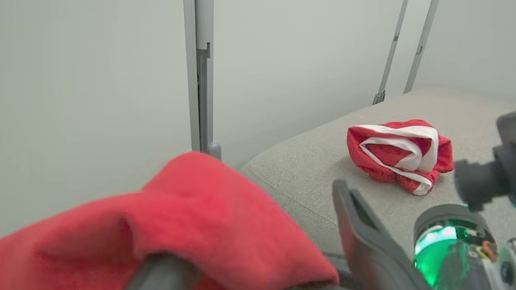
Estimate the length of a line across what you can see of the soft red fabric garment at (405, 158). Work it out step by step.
True size ≈ 15.1 cm
Edges: (355, 164), (452, 153)
Size in pixels = sqrt((452 - 355)^2 + (164 - 153)^2) = 98 px
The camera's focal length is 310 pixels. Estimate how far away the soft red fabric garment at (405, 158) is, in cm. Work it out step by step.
Depth = focal length * true size / size in pixels = 310 * 15.1 / 98 = 47.8 cm
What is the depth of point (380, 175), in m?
0.487
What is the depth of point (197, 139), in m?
0.777
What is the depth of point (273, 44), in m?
0.840
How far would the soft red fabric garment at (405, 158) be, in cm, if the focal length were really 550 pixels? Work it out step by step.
Depth = focal length * true size / size in pixels = 550 * 15.1 / 98 = 84.7 cm
